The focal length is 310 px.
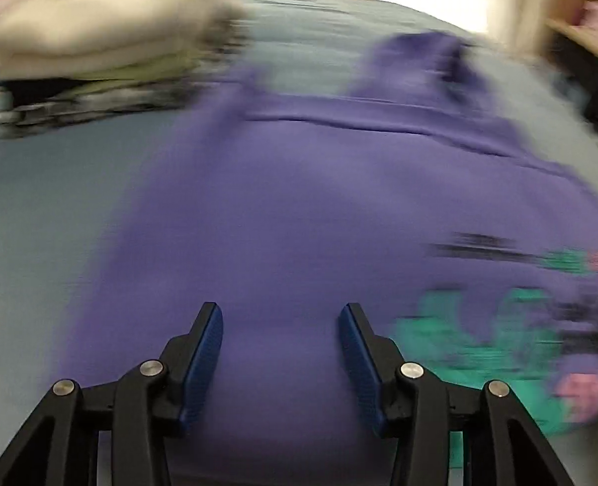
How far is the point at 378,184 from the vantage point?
0.17 metres

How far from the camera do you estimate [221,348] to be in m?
0.11

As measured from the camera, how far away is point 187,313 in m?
0.12

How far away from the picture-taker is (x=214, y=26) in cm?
25.3

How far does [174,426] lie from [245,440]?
37 mm

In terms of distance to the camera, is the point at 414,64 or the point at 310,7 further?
the point at 310,7

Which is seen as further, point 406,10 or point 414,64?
point 406,10

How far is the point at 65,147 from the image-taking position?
19.7 cm

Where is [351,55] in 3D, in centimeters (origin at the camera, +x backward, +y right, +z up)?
(-37.4, 8.0, 26.6)

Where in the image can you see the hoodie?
[278, 206]

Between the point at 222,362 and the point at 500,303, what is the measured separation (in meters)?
0.14

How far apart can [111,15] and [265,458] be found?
33.1 centimetres

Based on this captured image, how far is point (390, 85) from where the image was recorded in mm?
286

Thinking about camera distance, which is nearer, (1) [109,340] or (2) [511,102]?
(1) [109,340]

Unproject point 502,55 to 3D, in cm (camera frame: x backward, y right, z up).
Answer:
(-66.5, 65.8, 57.5)

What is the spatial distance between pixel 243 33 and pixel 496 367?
1.528 feet

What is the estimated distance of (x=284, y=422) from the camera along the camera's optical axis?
0.09m

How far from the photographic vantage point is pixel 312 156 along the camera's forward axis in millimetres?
183
